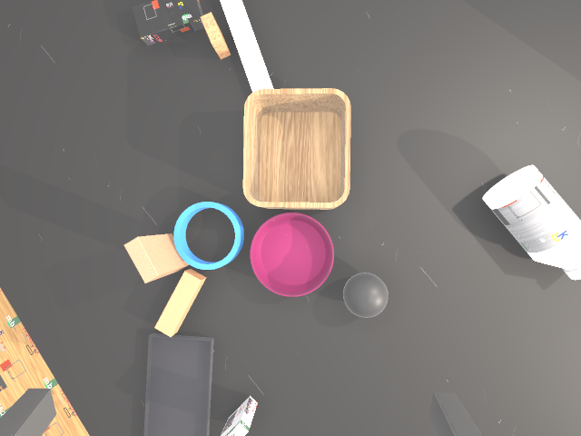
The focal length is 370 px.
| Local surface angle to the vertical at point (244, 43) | 90° |
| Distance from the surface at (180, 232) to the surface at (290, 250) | 15.0 centimetres |
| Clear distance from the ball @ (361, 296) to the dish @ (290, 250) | 2.5 centimetres |
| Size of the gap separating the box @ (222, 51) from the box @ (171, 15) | 1.4 centimetres |
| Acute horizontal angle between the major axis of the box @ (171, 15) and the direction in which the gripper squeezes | 17° |
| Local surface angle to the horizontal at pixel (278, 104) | 90° |
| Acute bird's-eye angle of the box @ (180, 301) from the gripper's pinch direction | 63° |
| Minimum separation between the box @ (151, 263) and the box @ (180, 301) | 0.6 centimetres |
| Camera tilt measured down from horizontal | 86° |
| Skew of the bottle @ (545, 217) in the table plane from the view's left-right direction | 51° |
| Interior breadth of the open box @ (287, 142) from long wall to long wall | 11.2 centimetres |
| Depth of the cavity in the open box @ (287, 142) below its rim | 7.4 centimetres |
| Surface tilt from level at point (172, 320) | 1° |
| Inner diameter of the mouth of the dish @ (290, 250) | 10.5 centimetres |
